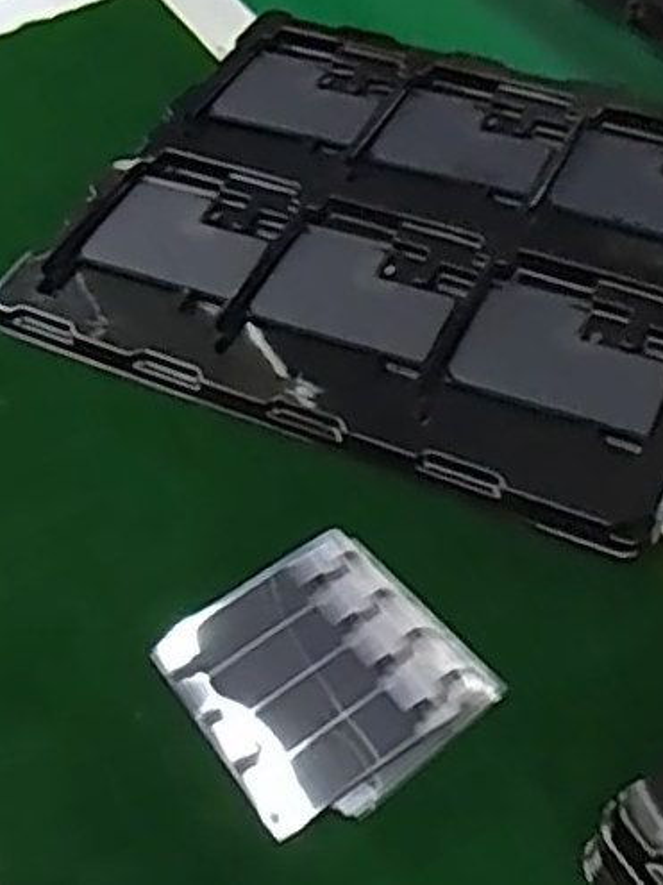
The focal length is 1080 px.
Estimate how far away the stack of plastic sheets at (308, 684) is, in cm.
39.0
